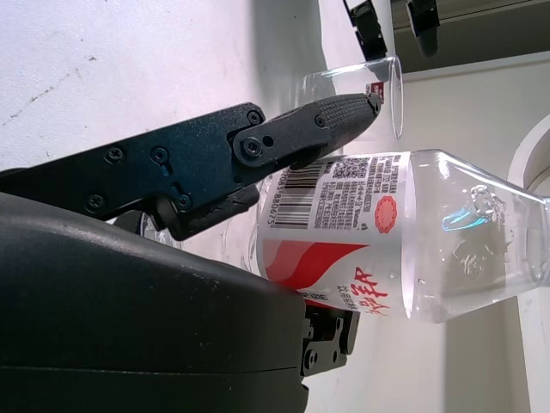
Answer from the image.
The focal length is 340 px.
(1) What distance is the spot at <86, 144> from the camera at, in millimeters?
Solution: 116
